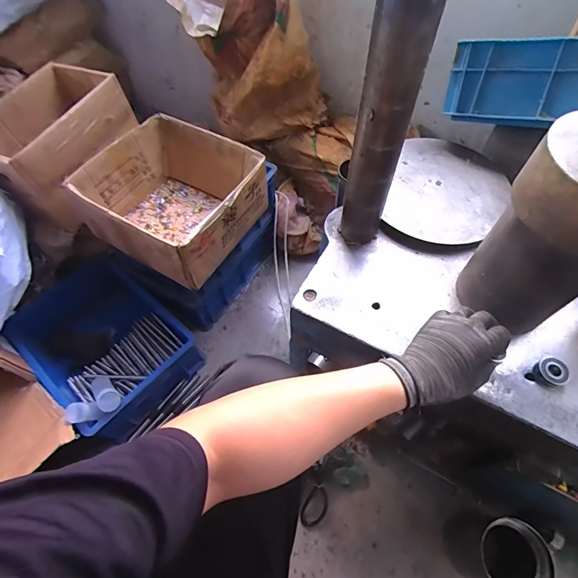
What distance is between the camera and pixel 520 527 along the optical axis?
0.618 metres

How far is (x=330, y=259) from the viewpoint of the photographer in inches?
22.95

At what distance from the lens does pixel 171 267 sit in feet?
2.259

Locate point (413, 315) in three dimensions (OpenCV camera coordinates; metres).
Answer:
(0.190, 0.040, 0.528)

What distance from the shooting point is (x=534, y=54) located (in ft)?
1.861

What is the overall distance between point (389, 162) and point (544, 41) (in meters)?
0.363

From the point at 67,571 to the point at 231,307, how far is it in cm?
86.1

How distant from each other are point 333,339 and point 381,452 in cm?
43.5

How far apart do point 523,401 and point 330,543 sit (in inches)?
21.06

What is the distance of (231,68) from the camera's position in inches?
40.78

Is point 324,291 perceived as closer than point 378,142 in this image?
No

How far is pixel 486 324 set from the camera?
44.9 centimetres

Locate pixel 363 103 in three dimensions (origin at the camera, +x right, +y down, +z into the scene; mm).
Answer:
(88, -219, 416)

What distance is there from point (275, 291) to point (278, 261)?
0.109 metres

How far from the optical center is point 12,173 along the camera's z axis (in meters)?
0.715

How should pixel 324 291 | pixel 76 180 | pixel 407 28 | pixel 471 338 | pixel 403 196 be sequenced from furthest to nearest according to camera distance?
pixel 76 180 > pixel 403 196 > pixel 324 291 > pixel 471 338 > pixel 407 28

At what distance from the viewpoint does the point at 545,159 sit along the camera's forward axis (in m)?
0.337

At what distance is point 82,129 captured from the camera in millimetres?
768

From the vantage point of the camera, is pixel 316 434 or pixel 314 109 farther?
pixel 314 109

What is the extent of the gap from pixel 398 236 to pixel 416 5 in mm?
336

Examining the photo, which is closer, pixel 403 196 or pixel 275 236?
pixel 403 196

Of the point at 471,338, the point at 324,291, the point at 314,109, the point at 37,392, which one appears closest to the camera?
the point at 471,338

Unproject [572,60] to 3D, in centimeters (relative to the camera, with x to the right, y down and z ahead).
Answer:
(44.1, -35.5, 54.2)
